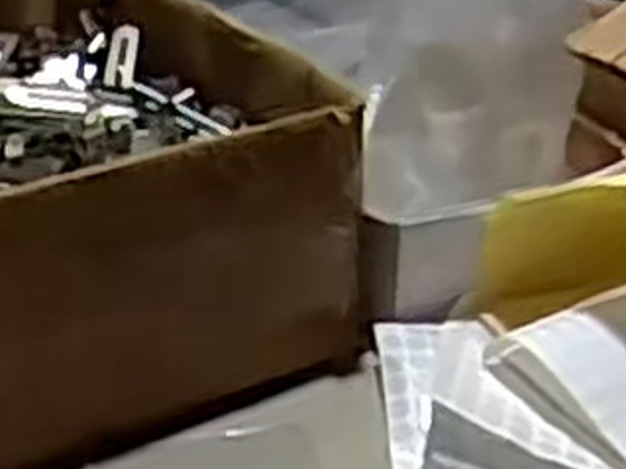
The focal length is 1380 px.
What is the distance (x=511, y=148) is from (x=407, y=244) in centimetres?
7.1

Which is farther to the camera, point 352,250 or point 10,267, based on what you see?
point 352,250

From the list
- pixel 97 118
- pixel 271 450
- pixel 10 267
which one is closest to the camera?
pixel 10 267

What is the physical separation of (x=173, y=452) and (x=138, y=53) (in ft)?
0.867

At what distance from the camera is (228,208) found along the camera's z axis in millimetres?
586

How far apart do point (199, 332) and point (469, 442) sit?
122mm

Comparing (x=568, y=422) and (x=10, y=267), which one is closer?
(x=10, y=267)

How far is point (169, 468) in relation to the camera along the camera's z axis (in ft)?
1.877

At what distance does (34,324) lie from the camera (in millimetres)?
546

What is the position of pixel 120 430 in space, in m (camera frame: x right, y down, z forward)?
(-0.082, 0.083, 0.586)

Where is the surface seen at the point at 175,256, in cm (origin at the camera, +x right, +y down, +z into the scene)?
(-5.8, 0.9, 57.8)

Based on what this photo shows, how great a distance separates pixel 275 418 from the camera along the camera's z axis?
599mm

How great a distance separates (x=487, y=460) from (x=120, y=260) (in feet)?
0.559

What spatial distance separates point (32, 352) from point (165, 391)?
70mm

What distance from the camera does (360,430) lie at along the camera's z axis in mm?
599

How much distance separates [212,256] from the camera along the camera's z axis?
1.932 feet

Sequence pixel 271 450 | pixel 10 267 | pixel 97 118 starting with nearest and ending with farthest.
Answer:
pixel 10 267, pixel 271 450, pixel 97 118

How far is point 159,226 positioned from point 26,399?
0.089m

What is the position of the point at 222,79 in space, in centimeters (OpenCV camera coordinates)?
(-4.6, -8.0, 70.5)

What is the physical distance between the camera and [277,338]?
2.039 feet

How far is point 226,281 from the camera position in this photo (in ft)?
1.958

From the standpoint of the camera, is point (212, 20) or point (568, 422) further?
point (212, 20)

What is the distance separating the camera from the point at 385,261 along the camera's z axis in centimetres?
63.8
